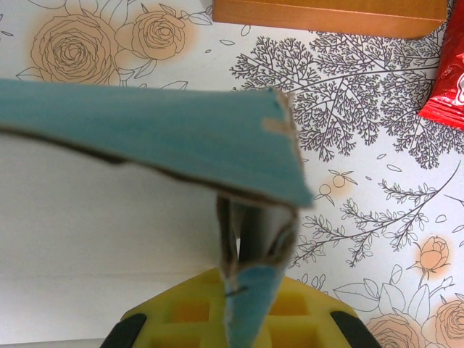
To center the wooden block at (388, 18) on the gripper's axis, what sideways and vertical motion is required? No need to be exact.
Move 8 cm to the right and 8 cm up to align with the wooden block.
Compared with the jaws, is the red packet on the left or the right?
Confirmed: right.
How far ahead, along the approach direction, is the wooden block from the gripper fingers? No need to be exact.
9 cm from the fingertips.
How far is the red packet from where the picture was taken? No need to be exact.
Looks like 15 cm.
